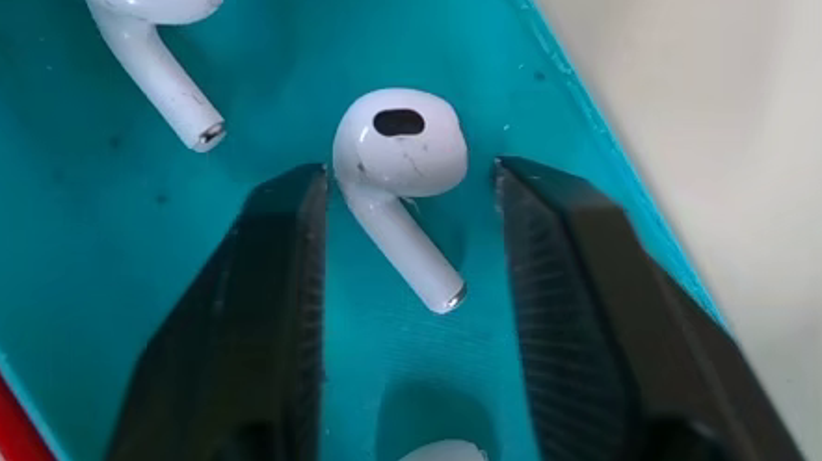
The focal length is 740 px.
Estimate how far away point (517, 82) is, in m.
0.115
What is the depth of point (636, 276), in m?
0.068
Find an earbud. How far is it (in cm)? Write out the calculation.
Location: (398, 157)
Opposite edges: (400, 88), (400, 274)
Span in the image = 274 - 88 = 186 px
Actual span ~ 2.7 cm
Depth = focal length * actual span / span in the image = 740 * 2.7 / 186 = 10.7 cm
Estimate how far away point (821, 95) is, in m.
0.118
